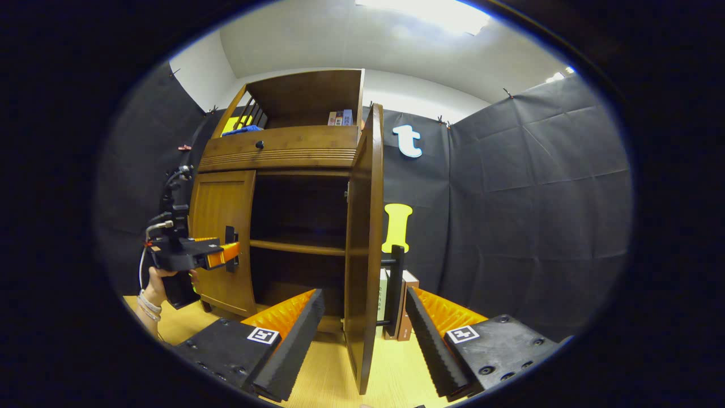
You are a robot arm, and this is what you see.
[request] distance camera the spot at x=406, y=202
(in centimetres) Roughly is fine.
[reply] 106 centimetres
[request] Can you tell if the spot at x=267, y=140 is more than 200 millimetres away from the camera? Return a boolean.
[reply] True
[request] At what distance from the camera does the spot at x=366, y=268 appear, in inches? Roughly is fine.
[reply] 6 inches
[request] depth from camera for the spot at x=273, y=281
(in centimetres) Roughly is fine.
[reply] 69 centimetres
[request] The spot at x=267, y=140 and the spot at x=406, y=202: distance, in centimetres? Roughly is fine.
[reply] 84 centimetres
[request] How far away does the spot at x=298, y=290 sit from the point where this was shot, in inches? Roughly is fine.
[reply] 27 inches
